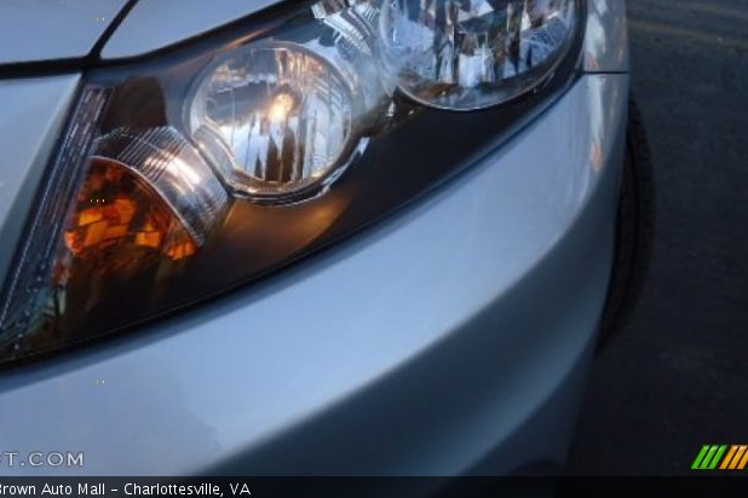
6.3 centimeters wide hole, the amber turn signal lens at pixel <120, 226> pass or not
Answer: No.
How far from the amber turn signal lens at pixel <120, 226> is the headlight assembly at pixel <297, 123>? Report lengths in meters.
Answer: 0.150 meters.
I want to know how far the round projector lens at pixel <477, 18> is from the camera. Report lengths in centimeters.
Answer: 111.3 centimeters.
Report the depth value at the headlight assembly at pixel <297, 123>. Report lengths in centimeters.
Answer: 103.5 centimeters.
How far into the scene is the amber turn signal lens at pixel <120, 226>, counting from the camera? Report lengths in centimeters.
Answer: 99.4 centimeters.
